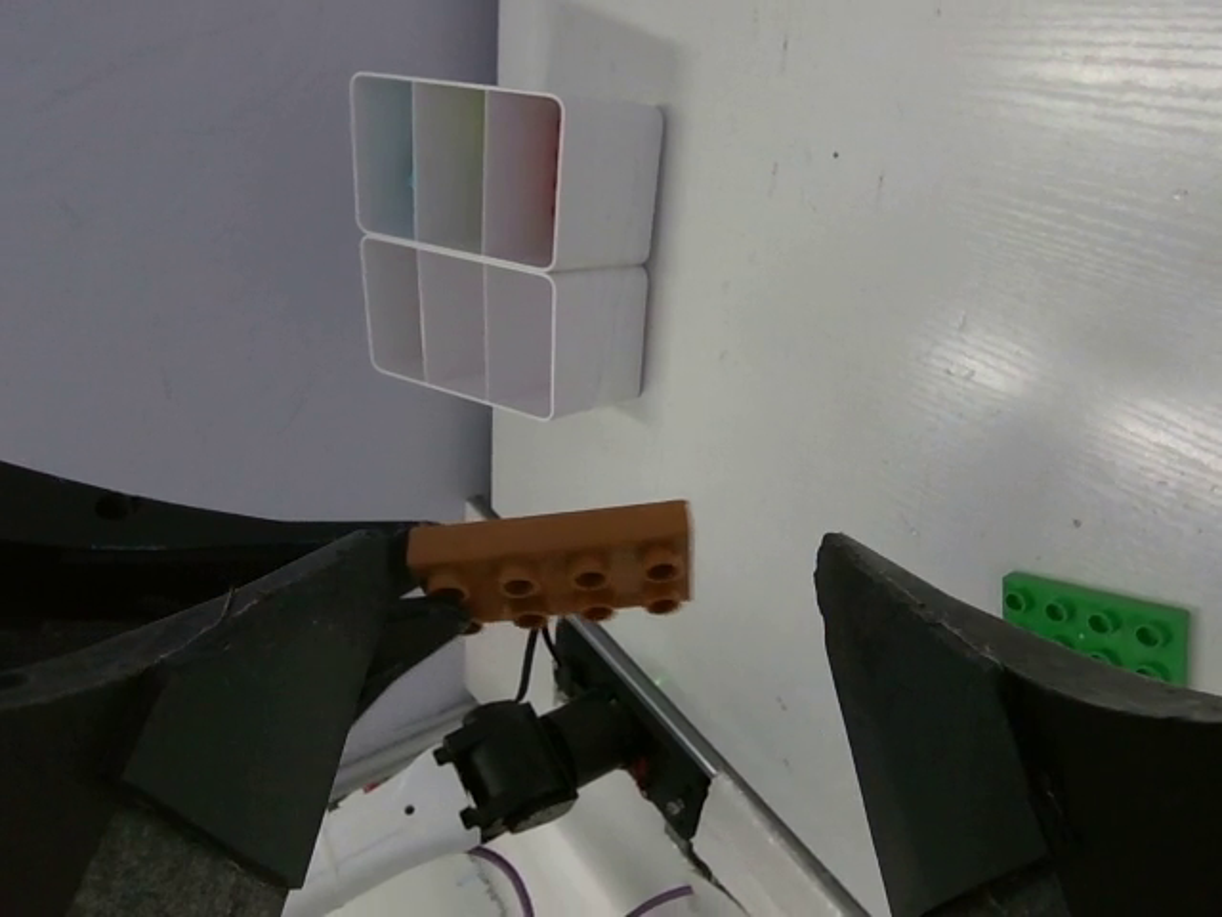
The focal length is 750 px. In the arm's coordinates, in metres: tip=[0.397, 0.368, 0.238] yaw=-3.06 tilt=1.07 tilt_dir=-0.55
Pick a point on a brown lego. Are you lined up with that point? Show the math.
Brown lego: at (592, 564)
Where the gripper would land if lowered straight down: (648, 533)
Offset right in the picture ~ -0.007 m
Offset up in the picture ~ -0.007 m
Picture right, in the arm's axes = (cos(yaw), sin(yaw)) = (cos(-3.06), sin(-3.06)) = (-0.997, -0.082)
Picture up, in the arm's axes = (-sin(yaw), cos(yaw)) = (0.082, -0.997)
Move = offset right * picture right + offset up * picture up = -0.007 * (-0.997, -0.082) + (-0.007) * (0.082, -0.997) = (0.006, 0.008) m
Goal = tip + move = (0.397, 0.368) + (0.006, 0.008) = (0.403, 0.376) m
Length of the move = sqrt(0.006**2 + 0.008**2) = 0.010 m
Lined up (within 0.02 m)? 0.010 < 0.02, so yes
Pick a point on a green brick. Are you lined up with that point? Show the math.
Green brick: at (1135, 635)
Where the gripper would land if lowered straight down: (648, 533)
Offset right in the picture ~ 0.023 m
Offset up in the picture ~ -0.083 m
Picture right, in the arm's axes = (cos(yaw), sin(yaw)) = (cos(-3.06), sin(-3.06)) = (-0.997, -0.082)
Picture up, in the arm's axes = (-sin(yaw), cos(yaw)) = (0.082, -0.997)
Move = offset right * picture right + offset up * picture up = 0.023 * (-0.997, -0.082) + (-0.083) * (0.082, -0.997) = (-0.030, 0.081) m
Goal = tip + move = (0.397, 0.368) + (-0.030, 0.081) = (0.367, 0.449) m
Length of the move = sqrt((-0.030)**2 + 0.081**2) = 0.086 m
Lined up (within 0.02 m)? 0.086 >= 0.02, so no
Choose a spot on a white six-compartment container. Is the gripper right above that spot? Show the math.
White six-compartment container: at (506, 199)
Where the gripper would land if lowered straight down: (648, 533)
Offset right in the picture ~ -0.313 m
Offset up in the picture ~ 0.066 m
Picture right, in the arm's axes = (cos(yaw), sin(yaw)) = (cos(-3.06), sin(-3.06)) = (-0.997, -0.082)
Picture up, in the arm's axes = (-sin(yaw), cos(yaw)) = (0.082, -0.997)
Move = offset right * picture right + offset up * picture up = -0.313 * (-0.997, -0.082) + 0.066 * (0.082, -0.997) = (0.317, -0.040) m
Goal = tip + move = (0.397, 0.368) + (0.317, -0.040) = (0.714, 0.328) m
Length of the move = sqrt(0.317**2 + (-0.040)**2) = 0.320 m
Lined up (within 0.02 m)? 0.320 >= 0.02, so no
